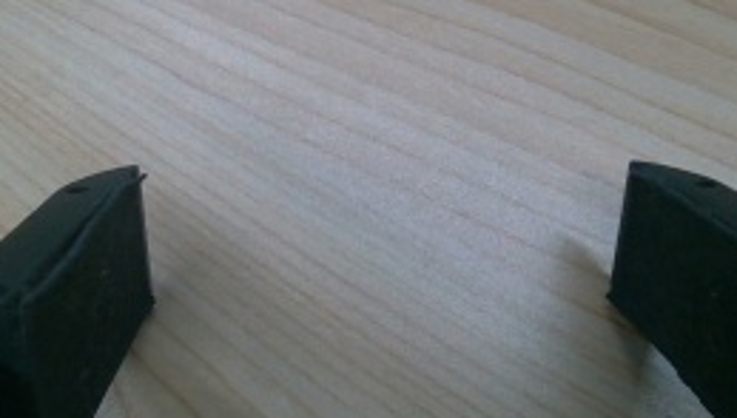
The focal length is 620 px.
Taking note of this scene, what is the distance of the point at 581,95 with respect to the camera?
0.125 metres

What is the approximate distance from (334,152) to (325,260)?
22 mm

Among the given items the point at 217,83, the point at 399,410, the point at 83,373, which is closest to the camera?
the point at 83,373

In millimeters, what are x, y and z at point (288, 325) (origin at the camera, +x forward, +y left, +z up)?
(103, 13, -19)

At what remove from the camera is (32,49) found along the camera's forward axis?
12.4 centimetres

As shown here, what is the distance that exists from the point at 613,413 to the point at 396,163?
54 mm

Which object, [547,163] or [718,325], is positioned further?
[547,163]

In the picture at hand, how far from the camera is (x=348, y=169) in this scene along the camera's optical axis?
115 mm

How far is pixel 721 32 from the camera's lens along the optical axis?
5.21 inches

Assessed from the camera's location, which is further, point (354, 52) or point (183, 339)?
point (354, 52)

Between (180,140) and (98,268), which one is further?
(180,140)

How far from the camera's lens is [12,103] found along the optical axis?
0.386ft

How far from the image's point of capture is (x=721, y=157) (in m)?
0.120

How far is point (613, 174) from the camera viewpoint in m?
0.117

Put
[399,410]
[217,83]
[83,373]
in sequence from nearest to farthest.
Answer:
[83,373] → [399,410] → [217,83]

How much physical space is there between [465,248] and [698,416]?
0.043 m

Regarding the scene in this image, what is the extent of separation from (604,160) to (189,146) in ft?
0.257

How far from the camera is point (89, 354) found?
0.227 ft

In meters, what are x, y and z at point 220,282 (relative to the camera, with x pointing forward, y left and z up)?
(0.105, 0.025, -0.012)

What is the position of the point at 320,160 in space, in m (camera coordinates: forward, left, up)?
(0.116, 0.009, 0.009)

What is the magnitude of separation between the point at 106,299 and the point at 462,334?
0.056 meters

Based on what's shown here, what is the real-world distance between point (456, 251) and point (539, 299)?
0.016 m

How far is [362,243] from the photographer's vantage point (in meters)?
0.109
